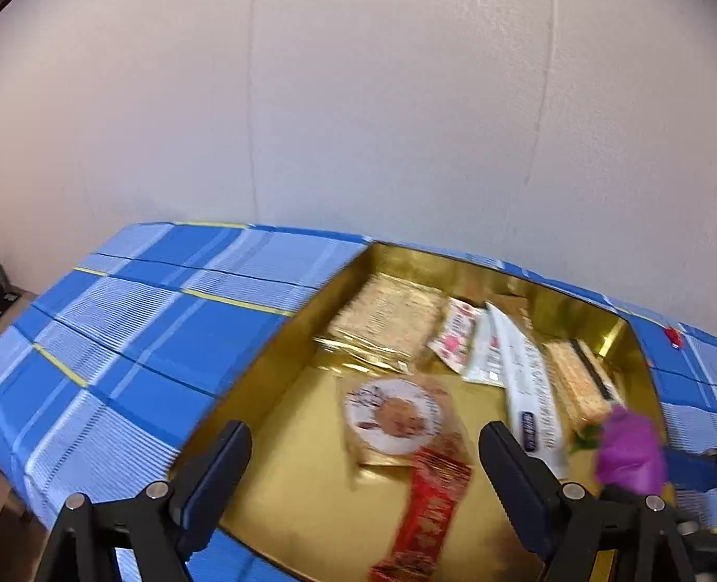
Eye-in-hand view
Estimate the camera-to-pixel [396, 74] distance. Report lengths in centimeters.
33.8 centimeters
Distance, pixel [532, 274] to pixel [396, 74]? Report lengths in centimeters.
31.3 centimeters
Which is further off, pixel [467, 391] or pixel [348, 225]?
pixel [348, 225]
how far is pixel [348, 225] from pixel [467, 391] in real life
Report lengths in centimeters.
31.1 centimeters
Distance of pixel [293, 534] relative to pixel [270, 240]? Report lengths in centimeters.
36.6 centimeters
